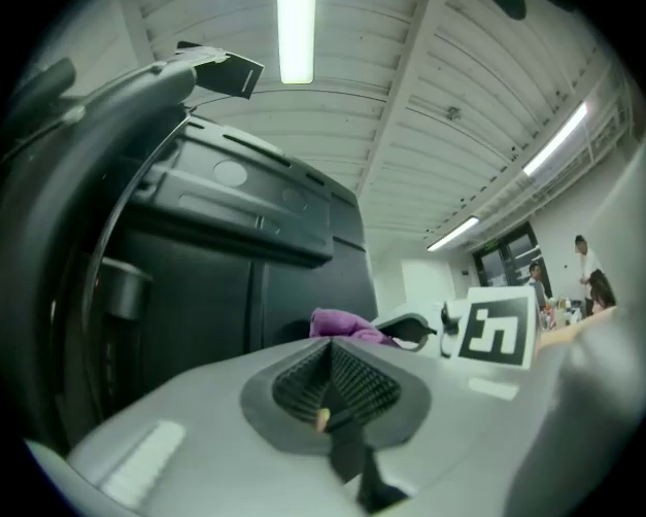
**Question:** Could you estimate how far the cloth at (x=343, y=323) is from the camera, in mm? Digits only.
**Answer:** 190

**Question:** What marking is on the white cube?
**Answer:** black and white square fiducial marker

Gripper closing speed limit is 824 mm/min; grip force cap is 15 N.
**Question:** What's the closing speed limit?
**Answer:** The gripper's closing speed limit is 824 mm/min.

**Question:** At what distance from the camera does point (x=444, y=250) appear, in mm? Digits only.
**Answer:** 3232

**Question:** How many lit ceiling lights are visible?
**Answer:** There are three lit ceiling lights visible.

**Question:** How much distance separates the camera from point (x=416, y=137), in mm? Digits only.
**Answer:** 1198

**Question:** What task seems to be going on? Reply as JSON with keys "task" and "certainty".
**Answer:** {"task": "using a gripper near a large black case and a purple cloth, exact goal unclear", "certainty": "low"}

